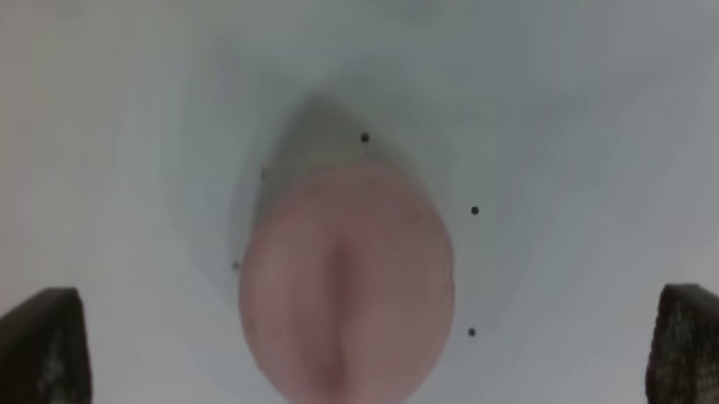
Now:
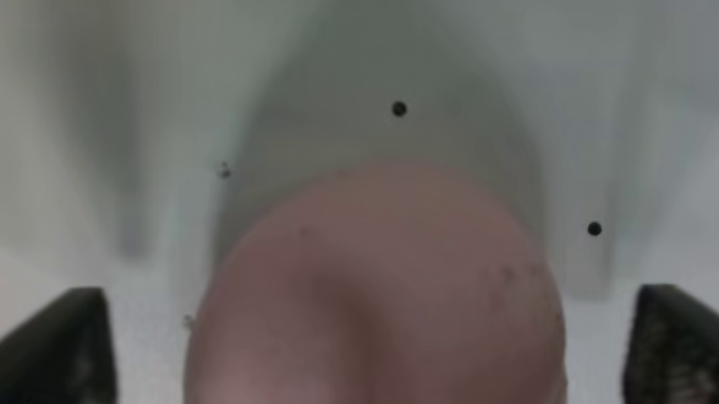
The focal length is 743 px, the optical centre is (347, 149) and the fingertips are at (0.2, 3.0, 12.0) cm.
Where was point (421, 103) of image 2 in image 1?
[377, 135]
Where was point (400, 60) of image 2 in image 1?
[366, 109]
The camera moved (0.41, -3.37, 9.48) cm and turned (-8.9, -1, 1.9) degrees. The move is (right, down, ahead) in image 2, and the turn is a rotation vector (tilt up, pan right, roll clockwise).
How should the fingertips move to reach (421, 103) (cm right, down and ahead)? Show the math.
In image 1: (377, 135)
Lens distortion: small
Corrected for the turn = (377, 135) rotated by (8.9, 1, -1.9) degrees = (388, 17)
Disparity in y = 17 - 103 = -86 px
Pixels from centre = 17 - 149 = -132 px
Depth = (focal length * move down - pixels from centre * move ahead) / disparity = (743 * (-3.37) - (-132) * 9.48) / (-86) = (-2503.91 - (-1251.36)) / (-86) = -1252.55 / (-86) = 14.6 cm
Right of the camera = (x - centre x) * depth / focal length = (421 - 347) * 14.6 / 743 = 1.5 cm
Down from the camera = (y - centre y) * depth / focal length = (103 - 149) * 14.6 / 743 = -0.9 cm
From the fingertips = (right, down, depth) - fingertips = (1.5, -0.9, 14.6) - (0.2, 3.0, 12.0) = (1.3, -3.9, 2.6) cm
Is that point where the fingertips would close? no
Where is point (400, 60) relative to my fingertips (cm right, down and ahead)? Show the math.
In image 1: (366, 109)
Lens distortion: small
Corrected for the turn = (366, 109) rotated by (8.9, 1, -1.9) degrees = (376, -10)
Disparity in y = -10 - 60 = -70 px
Pixels from centre = -10 - 149 = -159 px
Depth = (focal length * move down - pixels from centre * move ahead) / disparity = (743 * (-3.37) - (-159) * 9.48) / (-70) = (-2503.91 - (-1507.32)) / (-70) = -996.59 / (-70) = 14.2 cm
Right of the camera = (x - centre x) * depth / focal length = (400 - 347) * 14.2 / 743 = 1.0 cm
Down from the camera = (y - centre y) * depth / focal length = (60 - 149) * 14.2 / 743 = -1.7 cm
From the fingertips = (right, down, depth) - fingertips = (1.0, -1.7, 14.2) - (0.2, 3.0, 12.0) = (0.8, -4.7, 2.2) cm
Is that point where the fingertips would close? no
